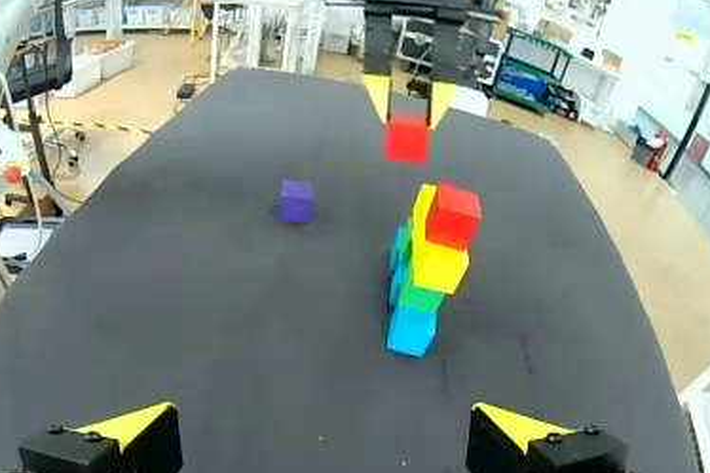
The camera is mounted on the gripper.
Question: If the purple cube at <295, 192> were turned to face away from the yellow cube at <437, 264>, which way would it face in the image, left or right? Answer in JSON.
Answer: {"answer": "left"}

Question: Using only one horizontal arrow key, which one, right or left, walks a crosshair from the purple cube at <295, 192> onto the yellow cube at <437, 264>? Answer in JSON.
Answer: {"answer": "right"}

